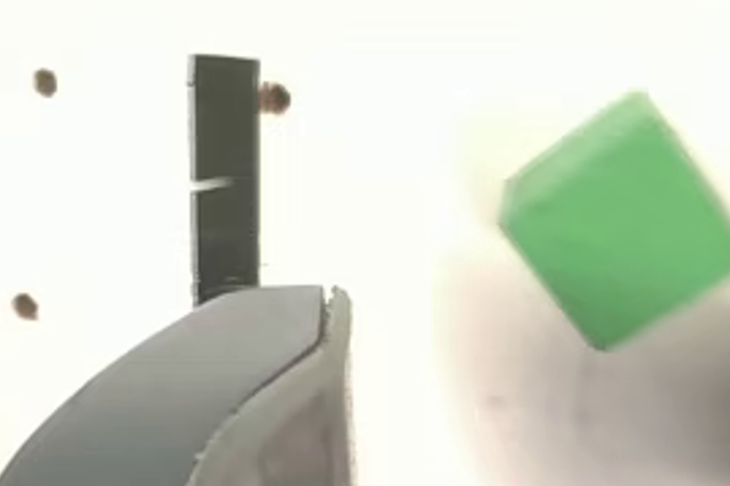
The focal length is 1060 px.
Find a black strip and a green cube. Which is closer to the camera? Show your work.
Black strip: pixel (221, 82), depth ~ 27.7 cm
Green cube: pixel (611, 218), depth ~ 23.2 cm
Comparison: 23.2 < 27.7
Closer: green cube
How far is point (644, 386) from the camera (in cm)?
29.0
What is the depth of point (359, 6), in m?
0.26
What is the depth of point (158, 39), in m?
0.28
